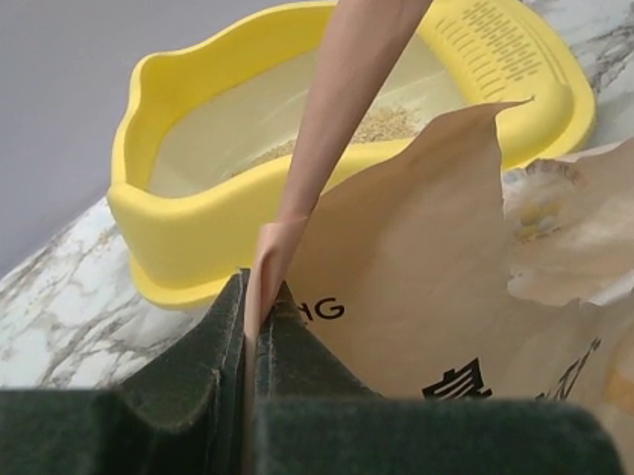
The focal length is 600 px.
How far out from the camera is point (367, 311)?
0.488 ft

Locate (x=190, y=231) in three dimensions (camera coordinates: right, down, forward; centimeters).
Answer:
(-8.4, -0.4, 39.0)

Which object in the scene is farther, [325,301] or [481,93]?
[481,93]

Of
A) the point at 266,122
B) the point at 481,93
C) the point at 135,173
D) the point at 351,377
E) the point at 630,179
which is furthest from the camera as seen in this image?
the point at 266,122

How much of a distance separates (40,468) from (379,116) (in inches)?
23.11

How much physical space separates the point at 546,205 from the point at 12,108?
1.957ft

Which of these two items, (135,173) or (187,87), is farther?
(187,87)

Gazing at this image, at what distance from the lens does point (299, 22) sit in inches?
21.37

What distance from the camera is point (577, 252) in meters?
0.242

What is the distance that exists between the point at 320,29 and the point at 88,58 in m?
0.279

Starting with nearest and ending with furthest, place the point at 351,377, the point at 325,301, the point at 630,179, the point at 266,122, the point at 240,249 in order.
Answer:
the point at 351,377 → the point at 325,301 → the point at 630,179 → the point at 240,249 → the point at 266,122

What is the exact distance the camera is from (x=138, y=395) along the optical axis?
0.077 m

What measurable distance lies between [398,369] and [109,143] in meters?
0.632

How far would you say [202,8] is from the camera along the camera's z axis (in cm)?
69.4

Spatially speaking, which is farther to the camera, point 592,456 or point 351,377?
point 351,377

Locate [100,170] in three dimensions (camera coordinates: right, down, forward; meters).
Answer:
(-0.267, -0.083, 0.717)

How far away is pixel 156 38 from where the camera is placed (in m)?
0.681

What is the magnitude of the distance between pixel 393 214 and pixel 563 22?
53.6 centimetres

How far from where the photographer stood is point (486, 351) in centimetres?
17.0

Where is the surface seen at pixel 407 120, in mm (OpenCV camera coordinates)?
(86, -113, 575)

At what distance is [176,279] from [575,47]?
41.7cm

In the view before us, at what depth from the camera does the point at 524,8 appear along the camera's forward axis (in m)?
0.475

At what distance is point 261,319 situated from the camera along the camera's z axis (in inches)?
4.43
